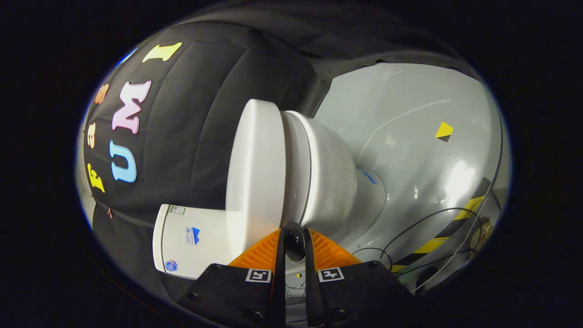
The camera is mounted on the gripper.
camera to the seat at [296, 168] distance pls
Round it. Say it as you would aloud.
Fifteen centimetres
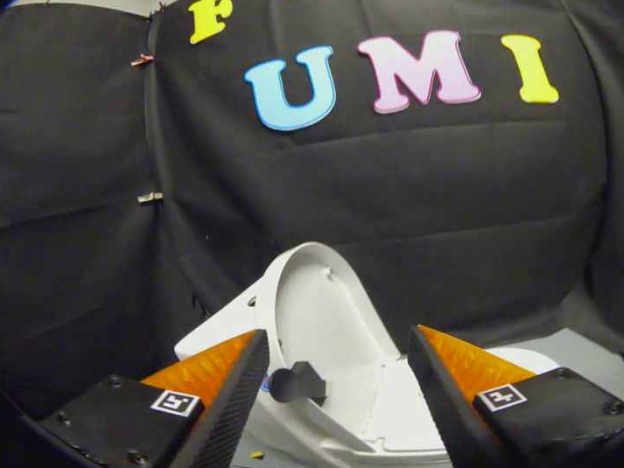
camera to the point at [487, 155] distance pls
Round it. Say it as you would aloud.
Seventy-two centimetres
